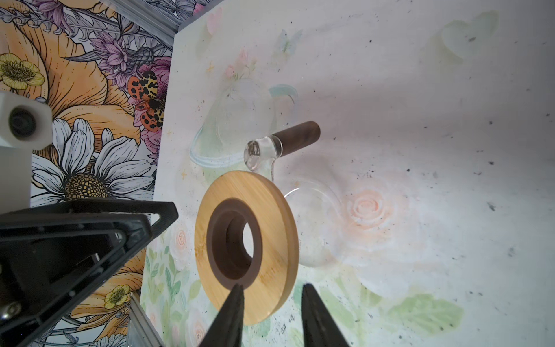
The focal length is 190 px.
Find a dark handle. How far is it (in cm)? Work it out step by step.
Position in the image: (301, 135)
Edge pixels: (293, 126), (302, 147)
Span in pixels = √((302 − 293)² + (147 − 126)²) = 23 px
True span ≈ 2.0 cm
Distance from the camera = focal length × true span / span in pixels = 190 × 2.0 / 23 = 16.5 cm
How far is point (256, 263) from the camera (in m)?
0.12
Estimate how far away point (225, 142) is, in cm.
35.2
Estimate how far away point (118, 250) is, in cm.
11.4
